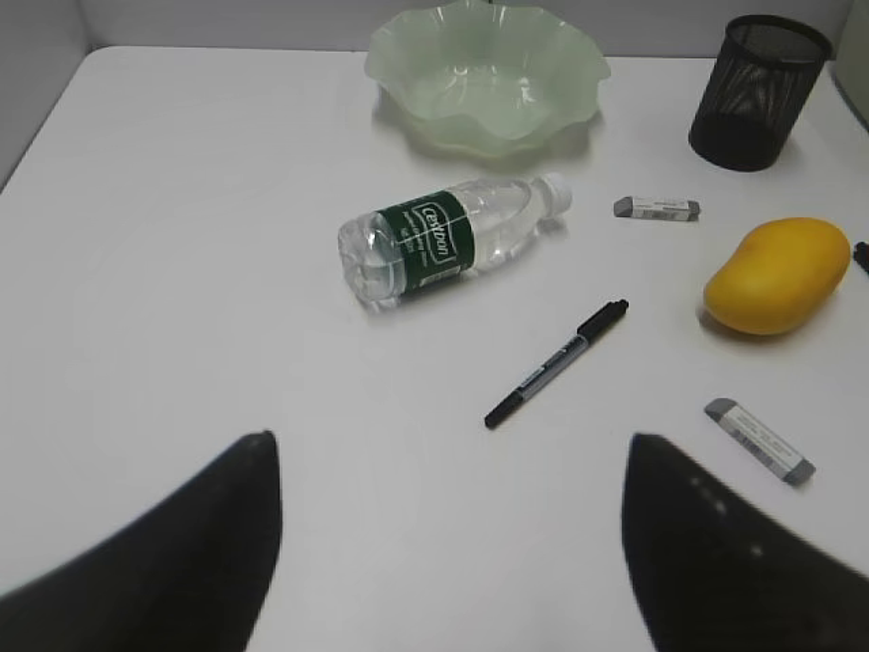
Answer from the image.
Turning the photo 90 degrees so its right edge becomes the bottom, would the mango be above or below the gripper?
Below
From which side should air be blown at the mango to move it toward the photo's middle, left or right?
Right
